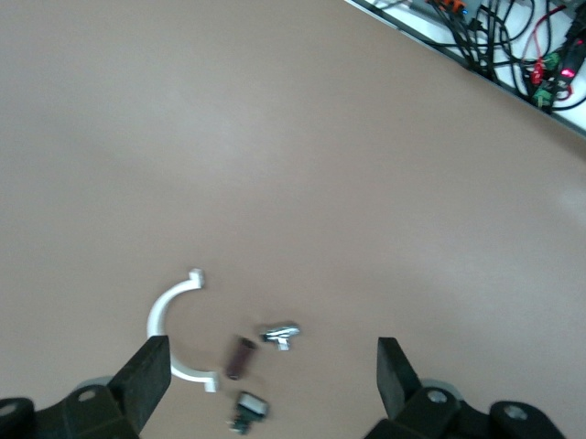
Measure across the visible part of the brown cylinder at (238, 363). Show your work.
Physical size ≈ 6.8 cm
Opposite edges: (231, 379), (249, 339)
Apparent size = √((249 − 231)² + (379 − 339)²) = 44 px
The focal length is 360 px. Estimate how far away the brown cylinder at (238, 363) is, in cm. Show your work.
Depth = focal length × physical size / apparent size = 360 × 6.8 / 44 = 55.6 cm
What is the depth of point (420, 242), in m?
0.56
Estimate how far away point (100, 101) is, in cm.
57.9
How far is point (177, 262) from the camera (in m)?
0.58
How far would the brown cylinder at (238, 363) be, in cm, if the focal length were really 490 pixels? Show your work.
Depth = focal length × physical size / apparent size = 490 × 6.8 / 44 = 75.7 cm
